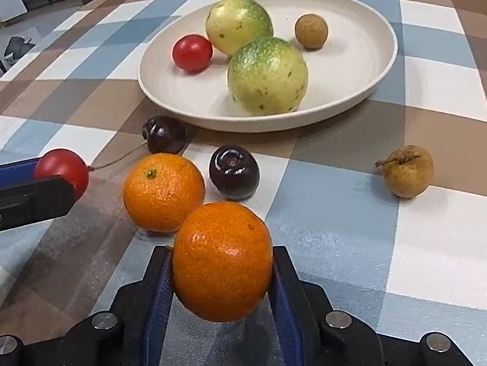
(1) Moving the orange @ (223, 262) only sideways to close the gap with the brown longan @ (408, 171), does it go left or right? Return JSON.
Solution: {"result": "right"}
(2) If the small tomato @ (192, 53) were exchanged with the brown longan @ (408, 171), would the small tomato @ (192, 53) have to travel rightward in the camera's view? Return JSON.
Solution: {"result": "yes"}
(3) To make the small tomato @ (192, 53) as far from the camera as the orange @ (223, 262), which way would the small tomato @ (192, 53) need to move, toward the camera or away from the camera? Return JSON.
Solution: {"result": "toward the camera"}
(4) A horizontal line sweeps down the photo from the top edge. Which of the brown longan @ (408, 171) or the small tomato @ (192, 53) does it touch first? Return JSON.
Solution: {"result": "the small tomato"}
